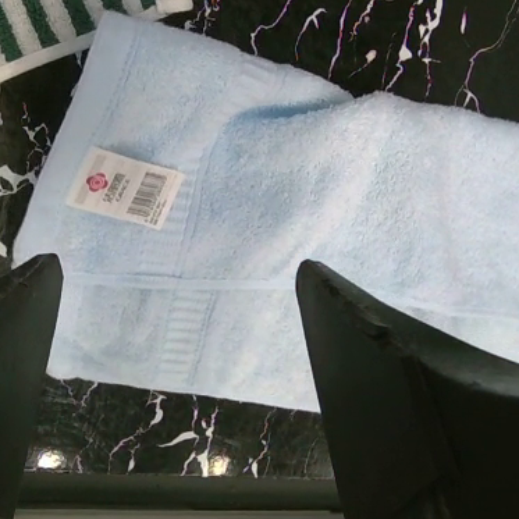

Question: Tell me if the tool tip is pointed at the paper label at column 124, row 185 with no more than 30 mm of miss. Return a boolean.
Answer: false

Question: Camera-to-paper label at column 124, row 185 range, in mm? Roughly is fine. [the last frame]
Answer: 240

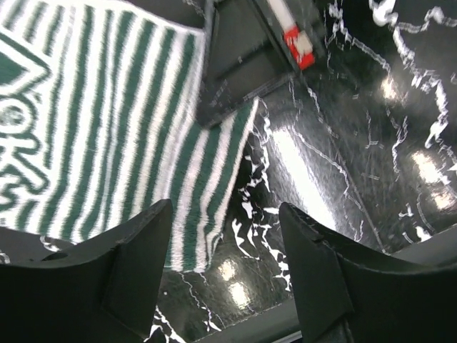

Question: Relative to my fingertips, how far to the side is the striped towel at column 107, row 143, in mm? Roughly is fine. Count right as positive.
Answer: -95

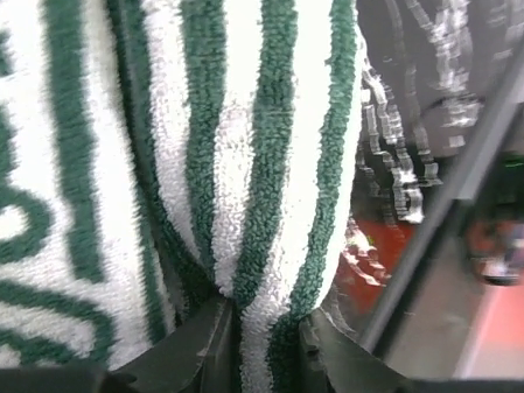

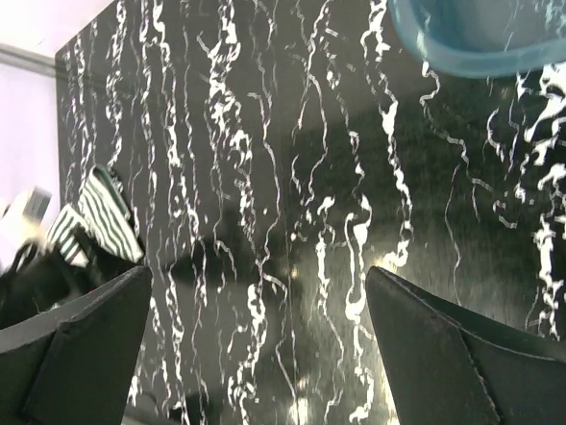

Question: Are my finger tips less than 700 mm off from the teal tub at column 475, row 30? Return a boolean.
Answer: true

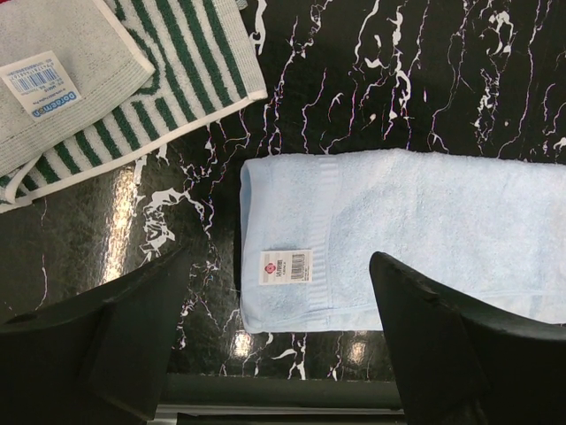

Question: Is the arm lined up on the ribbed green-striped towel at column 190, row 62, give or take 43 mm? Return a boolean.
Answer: false

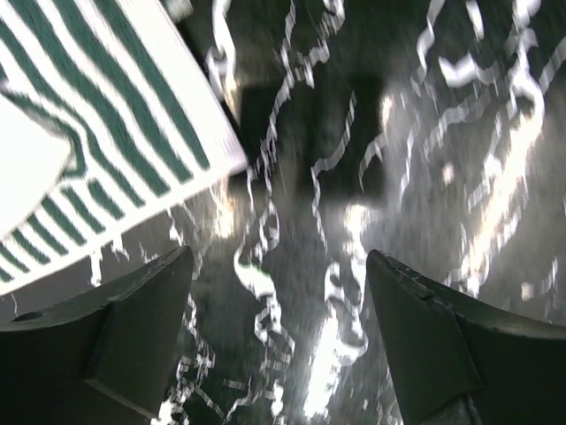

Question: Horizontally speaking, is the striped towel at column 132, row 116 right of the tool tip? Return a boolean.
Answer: false

